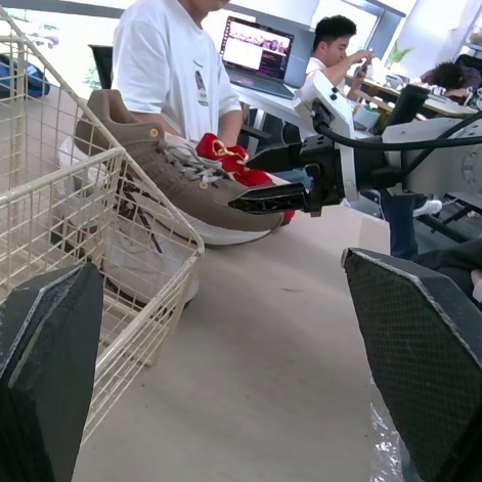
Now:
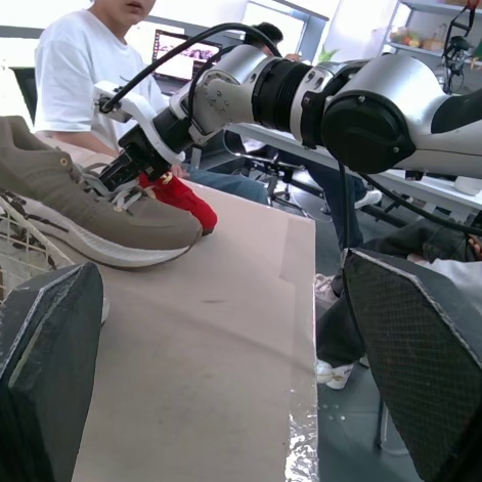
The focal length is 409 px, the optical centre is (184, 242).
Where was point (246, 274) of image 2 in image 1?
[323, 267]
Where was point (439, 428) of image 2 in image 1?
on the gripper
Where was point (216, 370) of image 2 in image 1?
[298, 356]
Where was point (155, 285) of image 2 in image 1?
[235, 267]
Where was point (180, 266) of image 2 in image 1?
[261, 250]
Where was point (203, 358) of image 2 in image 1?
[285, 343]
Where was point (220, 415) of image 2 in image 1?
[305, 400]
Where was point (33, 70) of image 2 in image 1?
[111, 49]
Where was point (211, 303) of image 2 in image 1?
[290, 291]
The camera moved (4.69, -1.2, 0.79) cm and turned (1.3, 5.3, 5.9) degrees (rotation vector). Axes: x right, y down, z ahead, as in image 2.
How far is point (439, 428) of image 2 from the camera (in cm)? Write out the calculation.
Match in image 1: it moves with the camera, so can't triangulate
Estimated depth ≈ 6.5 cm
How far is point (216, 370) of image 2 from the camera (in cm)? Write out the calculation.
Match in image 1: (298, 356)
Lens distortion: small
Corrected for the turn = (298, 356) rotated by (-1.3, -5.3, -5.9) degrees = (270, 353)
Disparity in x = 270 - 216 = 54 px
Pixels from centre = 270 - 184 = 86 px
Depth = (focal length · move right - pixels from centre · move ahead) / disparity = (409 · 4.69 - 86 · 0.79) / 54 = (1918.21 - 67.94) / 54 = 1850.27 / 54 = 34.3 cm
